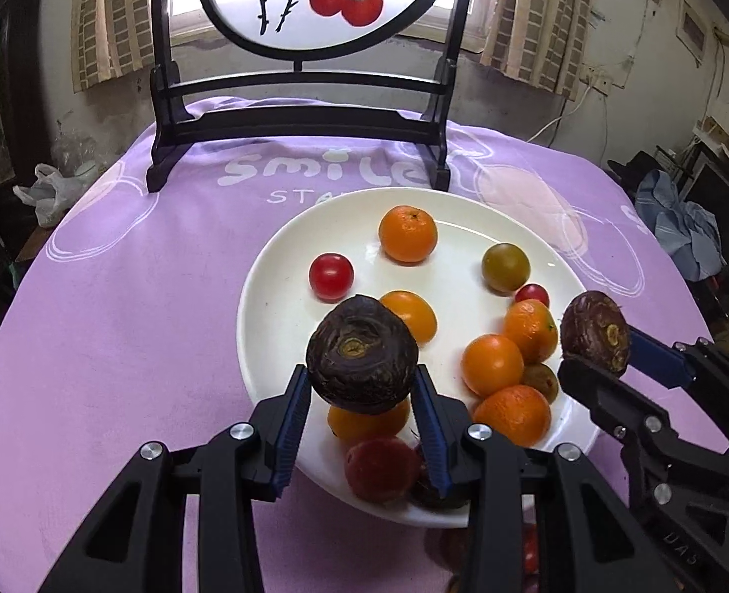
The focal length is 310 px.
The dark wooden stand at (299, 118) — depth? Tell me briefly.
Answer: I'd estimate 32.3cm.
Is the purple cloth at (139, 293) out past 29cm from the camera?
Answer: no
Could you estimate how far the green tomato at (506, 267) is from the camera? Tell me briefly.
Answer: Somewhere near 21.2cm.
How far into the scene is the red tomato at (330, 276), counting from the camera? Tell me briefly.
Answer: Roughly 19.5cm.
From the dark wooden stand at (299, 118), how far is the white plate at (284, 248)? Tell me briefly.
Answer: That's roughly 21.6cm.
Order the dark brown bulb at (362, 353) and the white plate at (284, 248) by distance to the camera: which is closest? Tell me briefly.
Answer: The closer one is the dark brown bulb.
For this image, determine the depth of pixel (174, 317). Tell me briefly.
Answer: It's about 18.8cm away.
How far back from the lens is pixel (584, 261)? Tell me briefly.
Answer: I'd say 28.0cm.
